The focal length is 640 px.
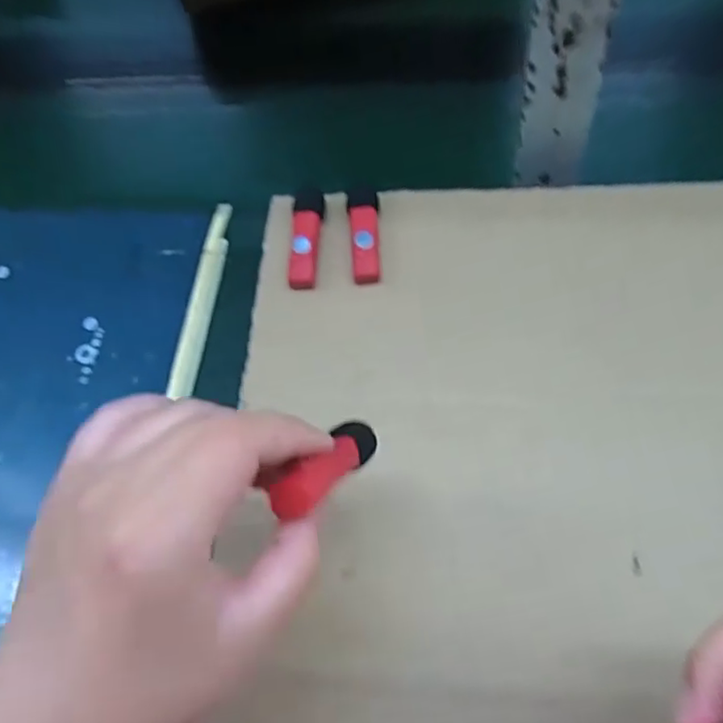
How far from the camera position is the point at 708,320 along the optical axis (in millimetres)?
328

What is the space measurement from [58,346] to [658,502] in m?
0.41

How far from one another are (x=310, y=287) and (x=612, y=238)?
0.17 metres

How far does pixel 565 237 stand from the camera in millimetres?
355

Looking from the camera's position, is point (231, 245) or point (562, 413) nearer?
point (562, 413)

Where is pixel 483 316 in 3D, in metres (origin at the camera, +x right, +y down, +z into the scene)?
(0.066, -0.024, 0.346)

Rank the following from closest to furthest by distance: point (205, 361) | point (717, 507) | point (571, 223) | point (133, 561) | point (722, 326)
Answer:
point (133, 561), point (717, 507), point (722, 326), point (571, 223), point (205, 361)

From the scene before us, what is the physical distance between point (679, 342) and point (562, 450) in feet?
0.27

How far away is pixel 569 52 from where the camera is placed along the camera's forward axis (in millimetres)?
335

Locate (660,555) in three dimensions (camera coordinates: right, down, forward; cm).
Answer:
(13.4, 8.7, 28.7)

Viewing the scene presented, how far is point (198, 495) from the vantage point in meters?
0.18

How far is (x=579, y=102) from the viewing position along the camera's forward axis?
0.36 meters

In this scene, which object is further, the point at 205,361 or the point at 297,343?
the point at 205,361

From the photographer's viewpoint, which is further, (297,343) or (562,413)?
(297,343)

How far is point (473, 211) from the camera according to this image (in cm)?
37.1

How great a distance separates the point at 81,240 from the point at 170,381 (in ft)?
0.55

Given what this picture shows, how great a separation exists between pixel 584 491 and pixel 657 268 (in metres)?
0.13

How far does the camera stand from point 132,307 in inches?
19.11

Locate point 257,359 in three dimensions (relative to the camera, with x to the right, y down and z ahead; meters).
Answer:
(-0.057, -0.001, 0.355)

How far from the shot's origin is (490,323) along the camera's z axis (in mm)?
344

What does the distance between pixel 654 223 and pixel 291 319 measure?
0.677 feet

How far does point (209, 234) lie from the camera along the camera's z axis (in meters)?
0.51

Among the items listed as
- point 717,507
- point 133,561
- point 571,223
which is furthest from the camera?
point 571,223
